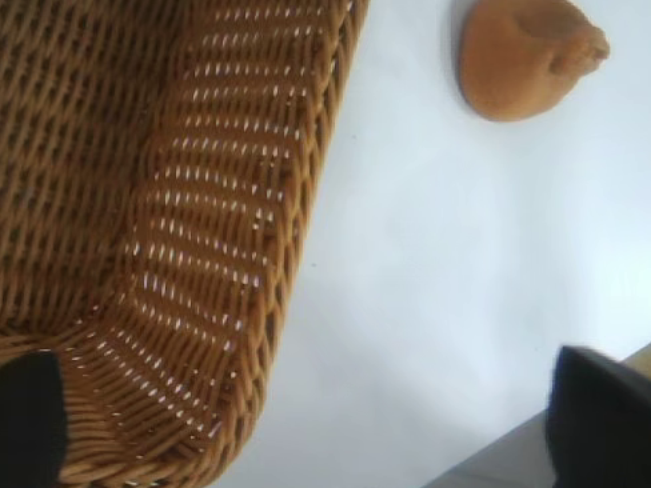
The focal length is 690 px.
- Does the camera see the surface at [71, 44] at a greater distance than the surface at [343, 487]? Reply YES or NO.
- NO
- the depth at the surface at [52, 144]? Use a full sentence.
- In this image, the depth of the surface at [52, 144] is roughly 10.2 inches.
- Report the depth value at the surface at [399, 278]. Use a full sentence.
- From the lens, the surface at [399, 278] is about 16.3 inches away.
- dist the surface at [575, 174] to the surface at [343, 487]? Use a full sentence.
- The real-world distance between the surface at [575, 174] and the surface at [343, 487] is approximately 11.4 inches.
- Estimate the real-world distance between the surface at [511, 303] and the surface at [52, 144]. Use a full sentence.
- The surface at [511, 303] and the surface at [52, 144] sit about 13.5 inches from each other.
- Q: distance between the surface at [399, 278] and the surface at [59, 312]? Use a full sentence.
- The straight-line distance between the surface at [399, 278] and the surface at [59, 312] is 8.1 inches.
- Which is further into the scene, the surface at [59, 312] or the surface at [575, 174]? Use a full sentence.
- Checking the surface at [59, 312] against the surface at [575, 174], the farther from the camera turns out to be the surface at [575, 174].
- Checking: how far is the surface at [511, 303] from my camera right now? Use a full sentence.
- The z-distance from the camera to the surface at [511, 303] is 19.5 inches.
